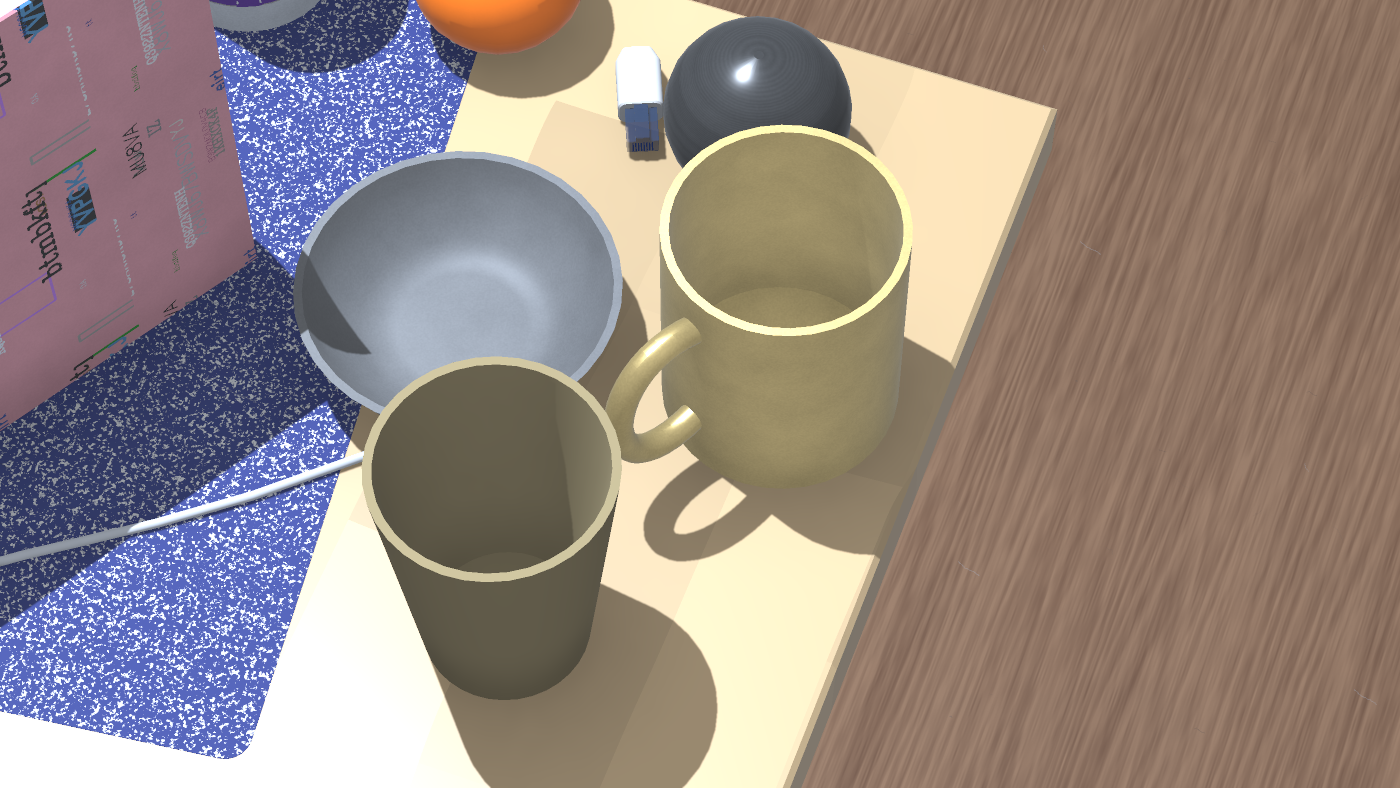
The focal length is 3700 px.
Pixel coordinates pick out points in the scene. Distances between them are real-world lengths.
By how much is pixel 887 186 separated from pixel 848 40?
4.382 feet

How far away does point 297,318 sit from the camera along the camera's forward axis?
126.5cm

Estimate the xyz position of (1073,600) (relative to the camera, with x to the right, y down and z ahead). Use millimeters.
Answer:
(234, 129, 2315)

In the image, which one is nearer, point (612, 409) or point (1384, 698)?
point (612, 409)

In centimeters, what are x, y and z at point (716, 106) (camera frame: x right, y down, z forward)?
(0.6, -9.9, 127.8)

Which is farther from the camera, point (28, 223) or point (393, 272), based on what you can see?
point (393, 272)

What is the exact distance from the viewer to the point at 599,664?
1.232 metres

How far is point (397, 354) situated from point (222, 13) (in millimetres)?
160

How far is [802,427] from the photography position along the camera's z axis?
1.233 meters

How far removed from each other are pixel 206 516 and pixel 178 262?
90mm

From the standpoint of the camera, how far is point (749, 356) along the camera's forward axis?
47.11 inches

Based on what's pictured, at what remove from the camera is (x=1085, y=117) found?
2506 millimetres

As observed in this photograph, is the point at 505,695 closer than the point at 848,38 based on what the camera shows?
Yes

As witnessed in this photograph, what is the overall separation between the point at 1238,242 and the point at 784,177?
1.252 meters

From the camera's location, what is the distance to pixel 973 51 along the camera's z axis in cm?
253.4

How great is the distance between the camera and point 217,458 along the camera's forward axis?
127.3cm

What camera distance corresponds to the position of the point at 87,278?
49.16 inches
